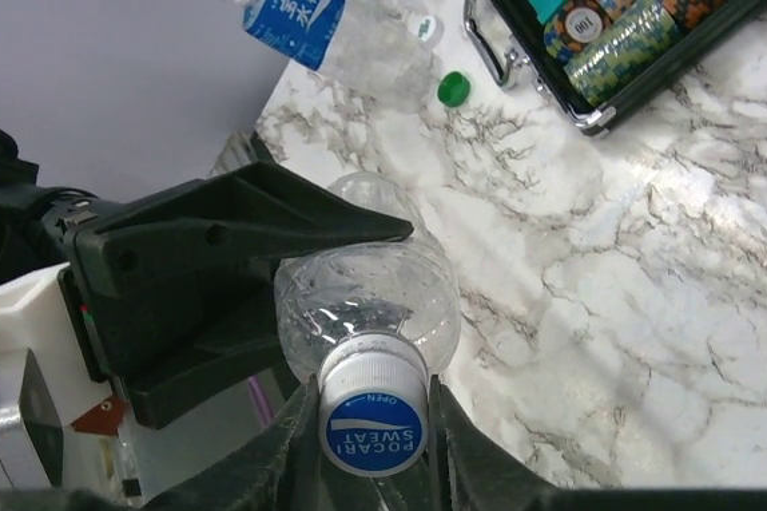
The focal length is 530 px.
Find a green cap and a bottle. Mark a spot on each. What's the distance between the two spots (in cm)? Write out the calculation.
Green cap: at (454, 87), depth: about 48.4 cm
Bottle: at (368, 311), depth: about 17.9 cm
Difference in the image plane: about 22.3 cm
Depth difference = 48.4 - 17.9 = 30.5 cm
Straight-line distance = sqrt(difference in the image plane^2 + depth difference^2) = sqrt(22.3^2 + 30.5^2) = 37.8 cm
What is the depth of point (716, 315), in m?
0.33
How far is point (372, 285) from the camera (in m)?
0.18
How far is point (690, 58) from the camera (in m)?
0.34
